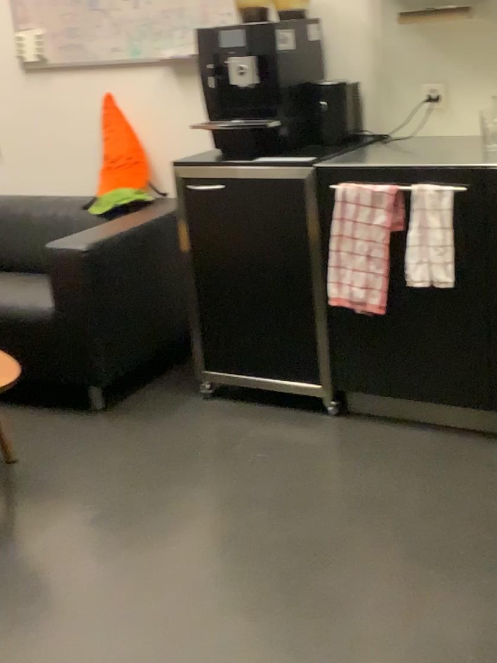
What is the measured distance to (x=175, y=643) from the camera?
2.23 meters

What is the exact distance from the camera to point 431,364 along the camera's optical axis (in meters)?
3.05

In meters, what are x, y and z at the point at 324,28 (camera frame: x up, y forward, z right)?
(1.14, 3.47, 0.29)

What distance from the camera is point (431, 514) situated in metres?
2.63

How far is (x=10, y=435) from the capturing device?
344 centimetres

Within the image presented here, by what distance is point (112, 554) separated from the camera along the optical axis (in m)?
2.61

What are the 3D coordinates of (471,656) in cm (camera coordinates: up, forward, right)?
(-69, 206, 48)

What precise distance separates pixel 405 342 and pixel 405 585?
3.13ft

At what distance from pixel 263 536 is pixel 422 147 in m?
1.51

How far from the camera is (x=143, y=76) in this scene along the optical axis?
395 centimetres

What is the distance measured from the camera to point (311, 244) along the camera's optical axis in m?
3.14

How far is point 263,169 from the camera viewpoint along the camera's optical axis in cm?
313

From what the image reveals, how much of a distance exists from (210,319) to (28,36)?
1660 millimetres

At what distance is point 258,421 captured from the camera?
3368 mm

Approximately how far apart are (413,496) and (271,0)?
1.81 meters

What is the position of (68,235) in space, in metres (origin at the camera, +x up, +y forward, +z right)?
(0.34, 3.39, -0.64)
